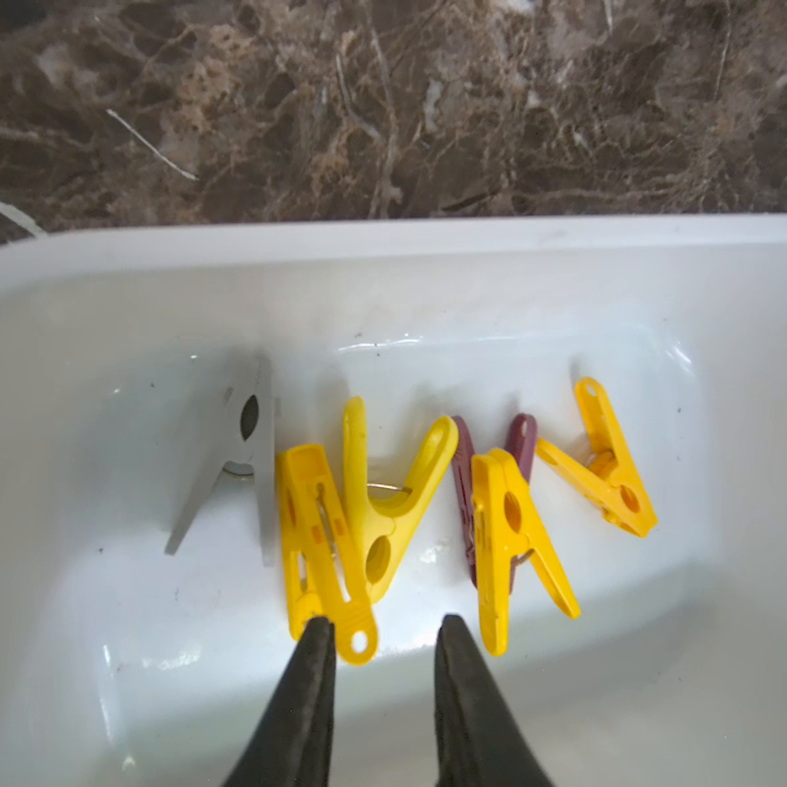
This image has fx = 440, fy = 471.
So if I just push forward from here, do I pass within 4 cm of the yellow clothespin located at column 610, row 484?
No
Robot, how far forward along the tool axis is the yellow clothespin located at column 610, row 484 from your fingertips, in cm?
5.8
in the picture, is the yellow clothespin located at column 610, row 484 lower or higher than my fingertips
Higher
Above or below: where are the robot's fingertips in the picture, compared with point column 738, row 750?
Above
